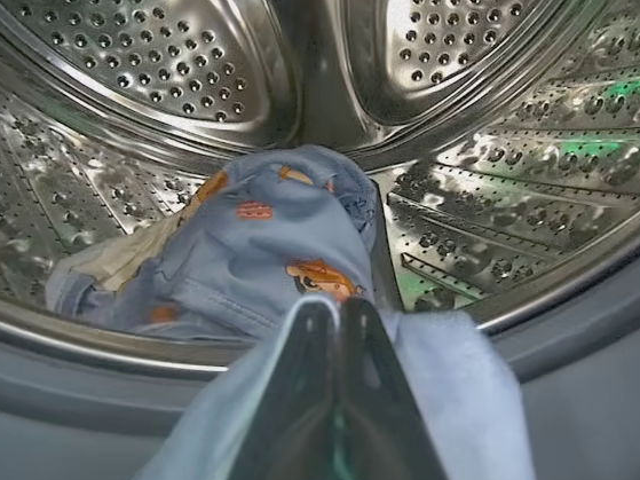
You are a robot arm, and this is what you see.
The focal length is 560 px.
Checking: how far is pixel (12, 361) from my camera right now? Answer in mm. Answer: 180
I'd like to know how much farther pixel (281, 71) is than pixel (109, 431) from where the camera is. Answer in mm. Answer: 224
Quick one: depth of pixel (6, 448)? Answer in mm. Answer: 160
